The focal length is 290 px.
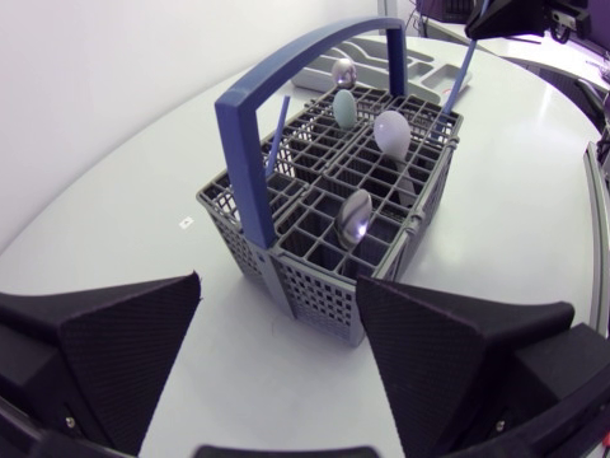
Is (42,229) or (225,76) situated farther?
(225,76)

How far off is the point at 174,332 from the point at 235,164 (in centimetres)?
8.3

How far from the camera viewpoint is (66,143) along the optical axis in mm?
444

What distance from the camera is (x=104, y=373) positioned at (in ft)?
0.152

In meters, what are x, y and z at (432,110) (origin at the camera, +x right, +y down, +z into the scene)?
(0.128, -0.114, 0.248)

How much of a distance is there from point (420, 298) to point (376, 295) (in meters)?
0.025

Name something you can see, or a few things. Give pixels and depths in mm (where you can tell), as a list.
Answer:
- white spoon [390, 130]: 186 mm
- thin blue stick [280, 126]
- polished metal spoon [356, 213]: 156 mm
- pale green spoon [343, 107]: 224 mm

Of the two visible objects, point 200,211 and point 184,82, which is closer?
point 200,211

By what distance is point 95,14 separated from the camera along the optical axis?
351 millimetres

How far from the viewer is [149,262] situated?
12.74 inches

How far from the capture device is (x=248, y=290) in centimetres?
28.8

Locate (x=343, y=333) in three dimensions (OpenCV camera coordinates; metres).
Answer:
(0.032, 0.085, 0.223)

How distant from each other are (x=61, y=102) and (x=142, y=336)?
0.635 meters

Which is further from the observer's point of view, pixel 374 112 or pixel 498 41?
pixel 498 41

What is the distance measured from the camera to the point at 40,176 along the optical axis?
417mm

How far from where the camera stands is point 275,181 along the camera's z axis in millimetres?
212

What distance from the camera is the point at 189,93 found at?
64.7 cm

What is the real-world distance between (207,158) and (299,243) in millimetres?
337
